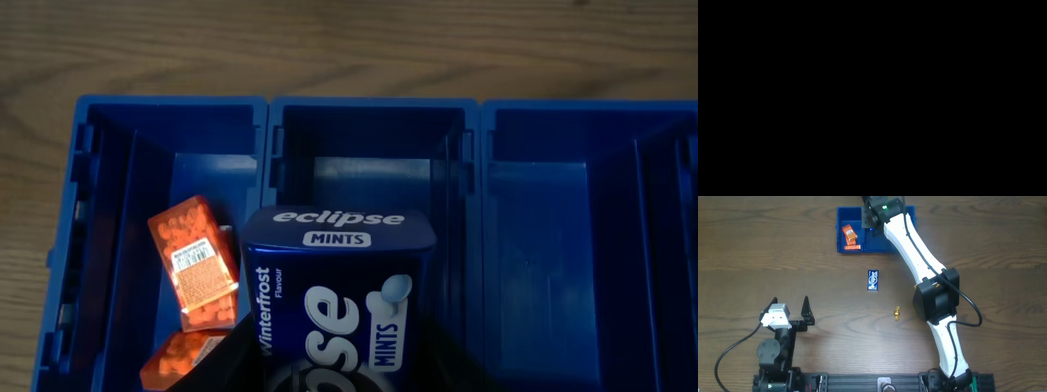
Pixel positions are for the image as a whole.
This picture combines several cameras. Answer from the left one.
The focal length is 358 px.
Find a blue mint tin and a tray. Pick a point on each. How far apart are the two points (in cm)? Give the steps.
Blue mint tin: pixel (338, 272), depth: about 6.3 cm
Tray: pixel (371, 106), depth: about 17.1 cm
Difference across the image: about 5.9 cm
Depth difference = 17.1 - 6.3 = 10.8 cm
Total distance = sqrt(difference across the image^2 + depth difference^2) = sqrt(5.9^2 + 10.8^2) = 12.3 cm
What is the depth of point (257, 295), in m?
0.066
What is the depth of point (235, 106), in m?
0.177
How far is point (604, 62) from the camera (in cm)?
24.8
